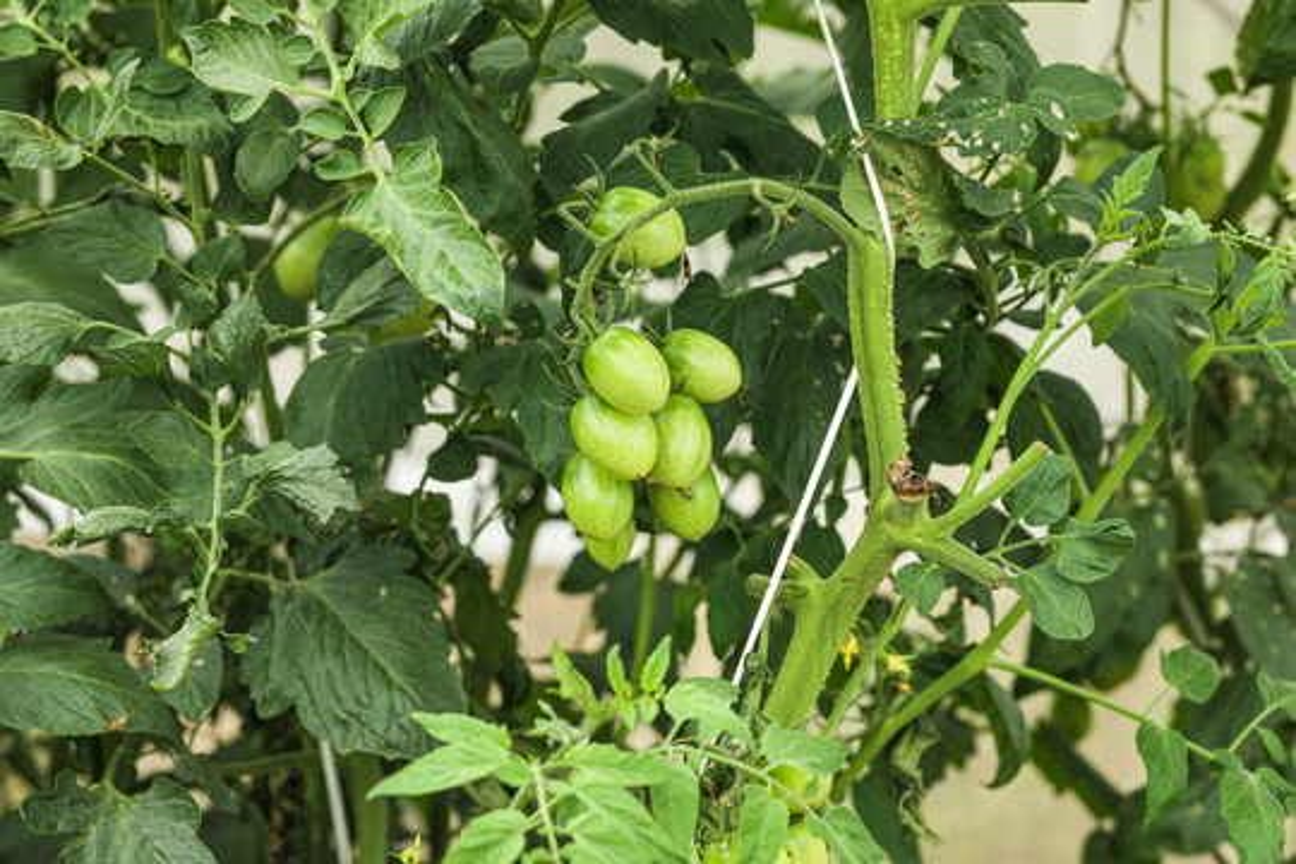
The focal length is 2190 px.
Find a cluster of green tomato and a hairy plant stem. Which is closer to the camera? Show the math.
Cluster of green tomato: pixel (646, 438), depth ~ 108.1 cm
Hairy plant stem: pixel (1021, 610), depth ~ 141.0 cm
Depths: 108.1 < 141.0
Closer to the camera: cluster of green tomato
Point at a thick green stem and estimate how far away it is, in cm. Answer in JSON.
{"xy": [829, 625], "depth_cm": 116.0}
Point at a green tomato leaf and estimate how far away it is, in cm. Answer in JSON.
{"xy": [358, 654], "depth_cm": 132.2}
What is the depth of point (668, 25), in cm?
135.3
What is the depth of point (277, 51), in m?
1.125
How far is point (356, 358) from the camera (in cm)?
139.4
